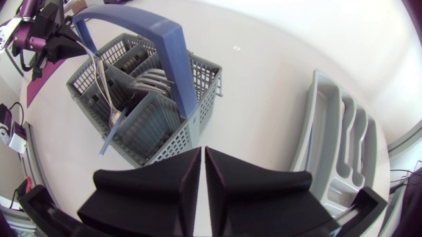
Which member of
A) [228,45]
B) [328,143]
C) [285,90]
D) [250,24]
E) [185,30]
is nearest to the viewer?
[328,143]

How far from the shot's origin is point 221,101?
0.298m

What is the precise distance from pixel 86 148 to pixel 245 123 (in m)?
0.330

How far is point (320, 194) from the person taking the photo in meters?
0.168

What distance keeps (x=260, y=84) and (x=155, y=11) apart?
0.572 m

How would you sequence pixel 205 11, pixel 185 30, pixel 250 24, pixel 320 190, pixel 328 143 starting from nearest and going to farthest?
1. pixel 320 190
2. pixel 328 143
3. pixel 185 30
4. pixel 250 24
5. pixel 205 11

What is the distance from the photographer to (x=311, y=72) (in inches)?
14.32

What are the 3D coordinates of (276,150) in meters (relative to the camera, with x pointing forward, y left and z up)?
(0.247, -0.130, -0.074)

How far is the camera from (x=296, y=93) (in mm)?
317

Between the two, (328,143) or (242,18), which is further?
(242,18)

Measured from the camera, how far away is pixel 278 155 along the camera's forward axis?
242 mm

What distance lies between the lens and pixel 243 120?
278 mm

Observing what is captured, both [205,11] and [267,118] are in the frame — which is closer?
[267,118]

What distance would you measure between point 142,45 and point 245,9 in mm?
512

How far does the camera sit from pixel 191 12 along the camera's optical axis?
0.523 m

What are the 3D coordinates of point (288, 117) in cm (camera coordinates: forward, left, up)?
(28.3, -17.7, -1.4)

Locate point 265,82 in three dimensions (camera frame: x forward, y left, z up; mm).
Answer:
(329, -142, 67)

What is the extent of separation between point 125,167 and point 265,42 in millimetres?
500

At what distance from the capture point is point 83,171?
0.688 feet

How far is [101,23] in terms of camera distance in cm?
52.8

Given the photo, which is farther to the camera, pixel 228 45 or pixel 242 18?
pixel 242 18

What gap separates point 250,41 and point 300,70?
17.7cm

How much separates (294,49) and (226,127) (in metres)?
0.388
